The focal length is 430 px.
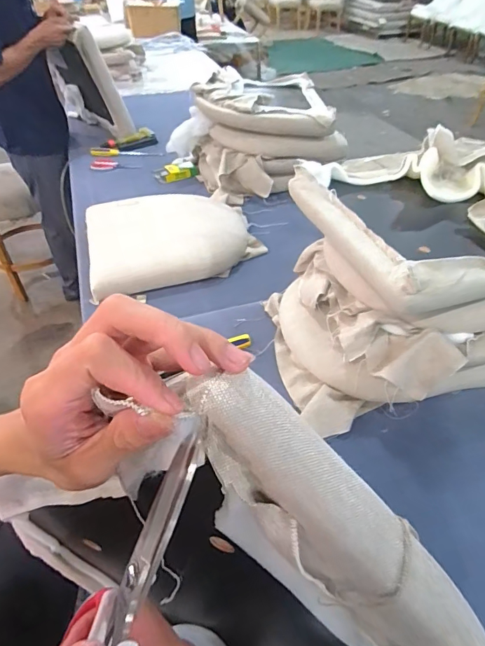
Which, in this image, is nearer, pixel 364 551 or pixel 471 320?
pixel 364 551

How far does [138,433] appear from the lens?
202 mm

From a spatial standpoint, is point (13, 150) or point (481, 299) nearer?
point (481, 299)

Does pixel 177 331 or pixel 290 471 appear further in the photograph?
pixel 290 471

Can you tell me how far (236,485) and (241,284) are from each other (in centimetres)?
102.5

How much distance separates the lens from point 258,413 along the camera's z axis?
0.21m

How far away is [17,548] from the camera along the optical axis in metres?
0.57

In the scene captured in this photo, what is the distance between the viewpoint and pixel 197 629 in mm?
480

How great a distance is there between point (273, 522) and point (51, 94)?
2.08 m

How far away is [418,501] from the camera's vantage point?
2.447 ft

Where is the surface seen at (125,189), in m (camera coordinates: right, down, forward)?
(-0.450, -0.515, 1.683)

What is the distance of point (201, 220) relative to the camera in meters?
1.29

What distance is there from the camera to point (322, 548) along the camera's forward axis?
0.24 metres

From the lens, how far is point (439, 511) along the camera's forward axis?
0.73 metres

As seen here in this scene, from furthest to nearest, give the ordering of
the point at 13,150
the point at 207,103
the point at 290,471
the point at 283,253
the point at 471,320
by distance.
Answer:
the point at 13,150
the point at 207,103
the point at 283,253
the point at 471,320
the point at 290,471

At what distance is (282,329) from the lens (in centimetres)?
99.1

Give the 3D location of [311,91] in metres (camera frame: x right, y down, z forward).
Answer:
(0.275, -0.910, 1.690)

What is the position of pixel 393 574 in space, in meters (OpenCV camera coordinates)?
(0.088, 0.146, 0.240)

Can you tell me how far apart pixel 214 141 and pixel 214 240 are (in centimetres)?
53.4

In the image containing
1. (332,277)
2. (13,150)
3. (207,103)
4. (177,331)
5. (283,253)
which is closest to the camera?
(177,331)

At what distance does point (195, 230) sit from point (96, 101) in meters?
1.25

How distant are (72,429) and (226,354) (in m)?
0.08

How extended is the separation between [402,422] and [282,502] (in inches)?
27.29
